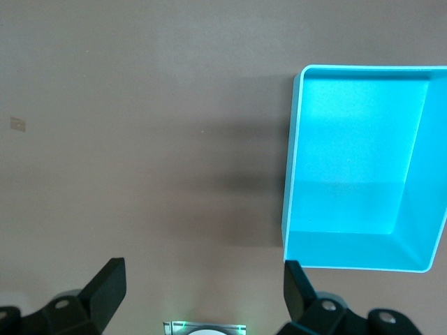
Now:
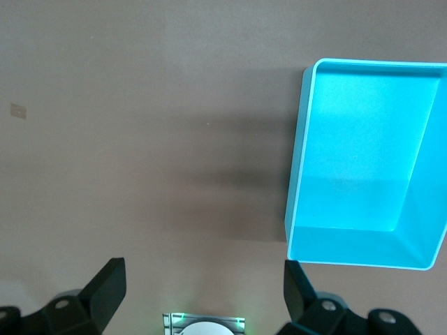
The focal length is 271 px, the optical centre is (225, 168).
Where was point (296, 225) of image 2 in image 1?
[291, 230]
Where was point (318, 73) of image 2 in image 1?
[306, 79]
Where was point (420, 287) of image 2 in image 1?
[421, 291]
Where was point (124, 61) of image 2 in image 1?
[119, 73]
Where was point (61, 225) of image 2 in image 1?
[61, 234]
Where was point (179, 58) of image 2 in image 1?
[172, 69]
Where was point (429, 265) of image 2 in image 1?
[427, 267]
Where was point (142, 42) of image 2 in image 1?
[136, 54]
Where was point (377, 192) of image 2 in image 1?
[373, 195]
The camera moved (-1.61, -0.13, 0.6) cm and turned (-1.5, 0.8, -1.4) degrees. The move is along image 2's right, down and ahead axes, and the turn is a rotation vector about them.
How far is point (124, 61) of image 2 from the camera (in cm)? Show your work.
Match in image 1: (119, 73)
Lens distortion: small
With the camera's turn undone = (119, 73) rotated by (1.5, -0.8, 1.4) degrees = (116, 62)
Parallax in x = 116 - 124 = -8 px, too small to triangulate
Depth by eye ≈ 45.5 cm
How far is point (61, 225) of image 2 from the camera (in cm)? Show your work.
Match in image 1: (61, 234)
Lens distortion: small
With the camera's turn undone = (61, 234) rotated by (1.5, -0.8, 1.4) degrees = (55, 223)
Parallax in x = 55 - 61 = -6 px, too small to triangulate
Depth by eye ≈ 57.8 cm
